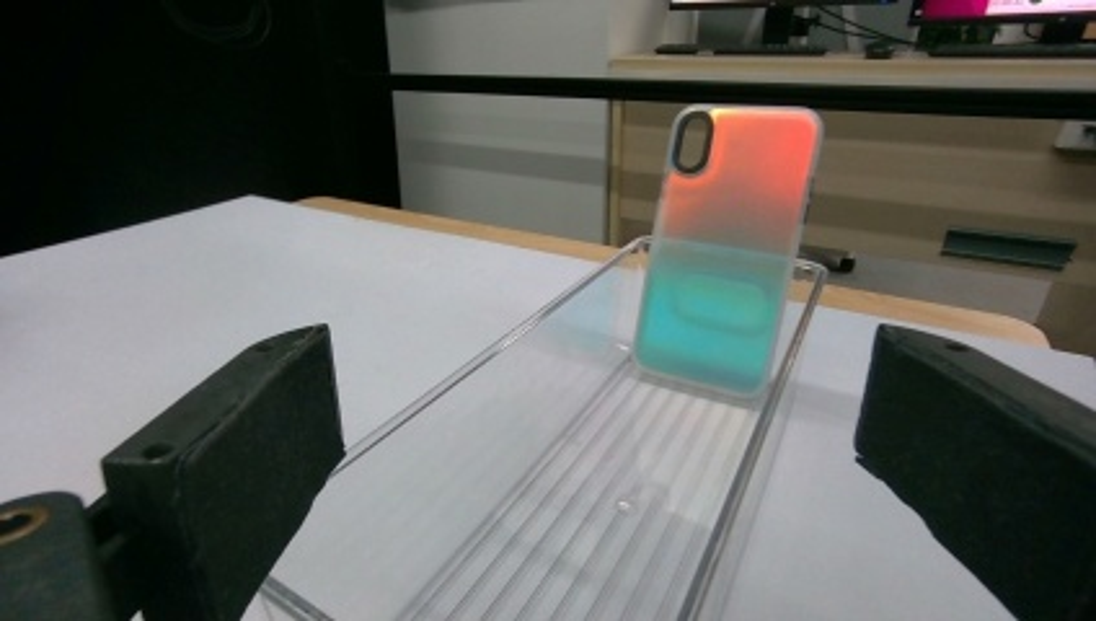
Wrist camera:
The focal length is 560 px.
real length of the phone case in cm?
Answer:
Roughly 14.7 cm.
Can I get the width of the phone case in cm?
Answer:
About 7.1 cm, judging by the image.
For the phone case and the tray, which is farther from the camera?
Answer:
The phone case sits farther back.
